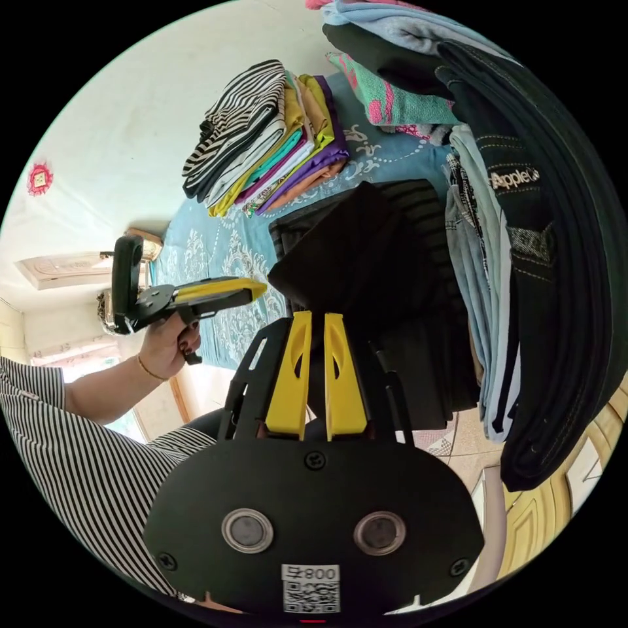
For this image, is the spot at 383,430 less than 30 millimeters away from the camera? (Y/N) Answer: N
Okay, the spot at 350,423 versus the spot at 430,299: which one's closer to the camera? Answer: The spot at 350,423
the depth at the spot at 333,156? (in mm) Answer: 309 millimeters
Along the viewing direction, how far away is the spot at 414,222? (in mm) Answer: 271 millimeters
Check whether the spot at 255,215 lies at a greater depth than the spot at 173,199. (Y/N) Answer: N
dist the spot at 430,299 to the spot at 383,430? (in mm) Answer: 278 millimeters
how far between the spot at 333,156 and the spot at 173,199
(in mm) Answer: 1301 millimeters
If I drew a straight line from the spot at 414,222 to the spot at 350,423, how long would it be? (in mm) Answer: 338 millimeters
